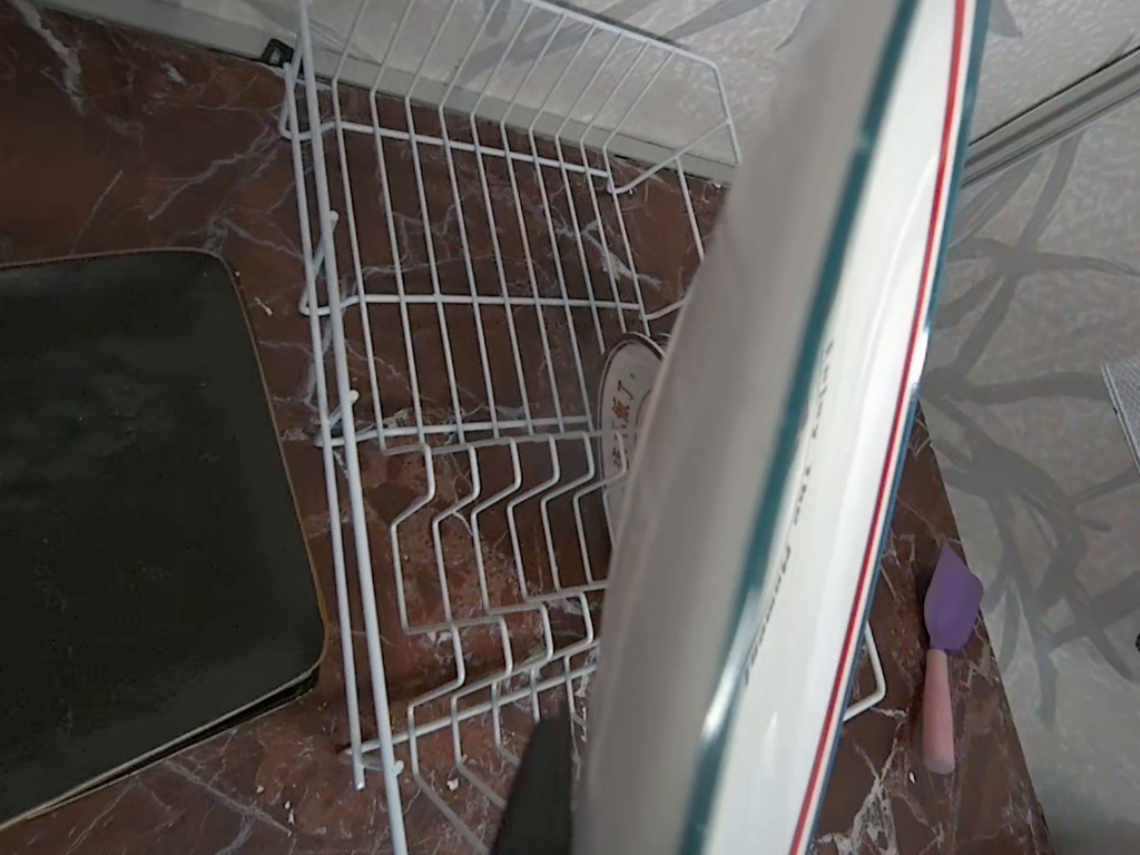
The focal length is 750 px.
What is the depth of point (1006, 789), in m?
0.723
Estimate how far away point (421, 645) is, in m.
0.425
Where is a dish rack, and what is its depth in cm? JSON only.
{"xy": [510, 139], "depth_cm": 59.9}
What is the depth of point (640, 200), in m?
0.670
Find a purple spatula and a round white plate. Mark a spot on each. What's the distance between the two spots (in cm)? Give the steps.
Purple spatula: at (955, 590), depth ≈ 74.7 cm
Round white plate: at (829, 297), depth ≈ 6.6 cm
Difference in the image plane ≈ 41.2 cm
Depth difference = 74.7 − 6.6 = 68.1 cm
Total distance = √(difference in the image plane² + depth difference²) = √(41.2² + 68.1²) = 79.6 cm
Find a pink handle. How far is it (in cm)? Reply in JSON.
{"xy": [941, 762], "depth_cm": 63.2}
